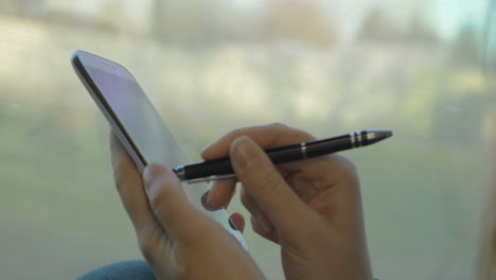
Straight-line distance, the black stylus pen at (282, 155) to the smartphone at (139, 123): 8.9 centimeters.
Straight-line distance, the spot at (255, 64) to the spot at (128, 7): 11.1 centimeters.
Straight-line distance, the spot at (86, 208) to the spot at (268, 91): 17.6 centimeters.
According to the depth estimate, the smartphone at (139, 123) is 39.3 centimeters from the camera.
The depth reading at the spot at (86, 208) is 51.9 centimeters.
